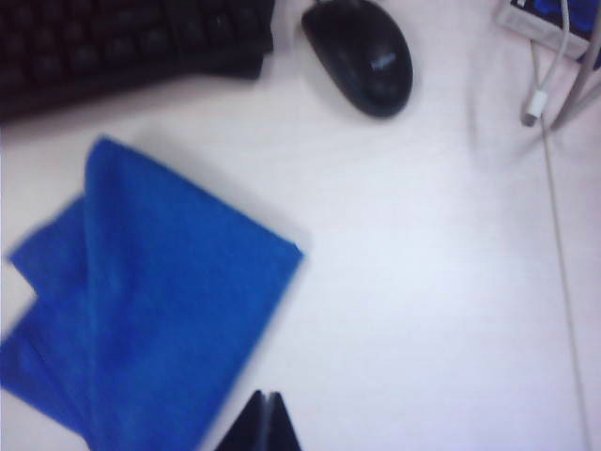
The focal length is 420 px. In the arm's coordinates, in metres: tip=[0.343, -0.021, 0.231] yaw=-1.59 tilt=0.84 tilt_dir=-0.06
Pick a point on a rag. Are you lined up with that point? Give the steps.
Rag: at (141, 300)
Spot straight below the gripper: (276, 382)
Offset right in the picture ≈ -0.089 m
Offset up in the picture ≈ 0.048 m
Picture right, in the arm's axes = (cos(yaw), sin(yaw)) = (cos(-1.59), sin(-1.59)) = (-0.019, -1.000)
Picture up, in the arm's axes = (-sin(yaw), cos(yaw)) = (1.000, -0.019)
Move = offset right × picture right + offset up × picture up = -0.089 × (-0.019, -1.000) + 0.048 × (1.000, -0.019) = (0.050, 0.088) m
Target = tip + move = (0.343, -0.021) + (0.050, 0.088) = (0.393, 0.067) m
Length of the move = √(0.050² + 0.088²) = 0.101 m
Lined up (within 0.02 m)? 0.101 ≥ 0.02, so no
